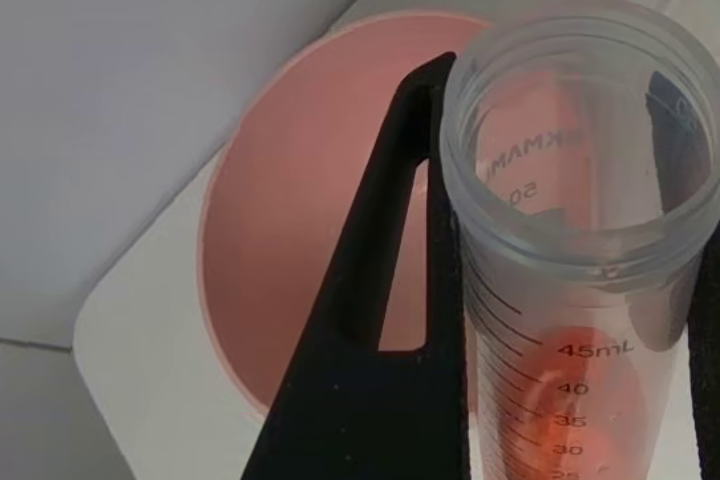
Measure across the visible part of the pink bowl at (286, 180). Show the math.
Real size ≈ 13.0 cm
Edge pixels: (212, 337), (398, 13)
Size in the image = √((398 - 212)² + (337 - 13)²) = 374 px
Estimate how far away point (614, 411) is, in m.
0.113
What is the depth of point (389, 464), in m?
0.068
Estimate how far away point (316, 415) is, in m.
0.072
